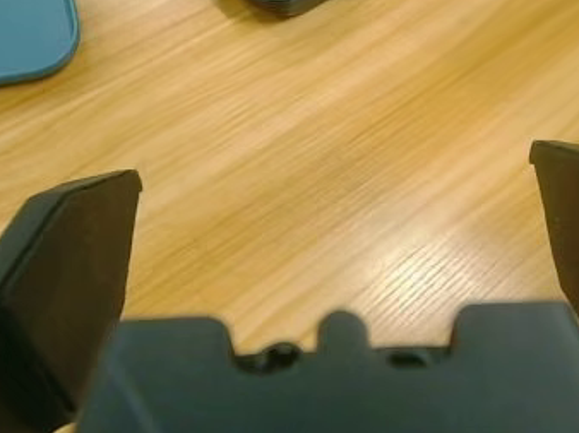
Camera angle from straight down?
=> 20 deg
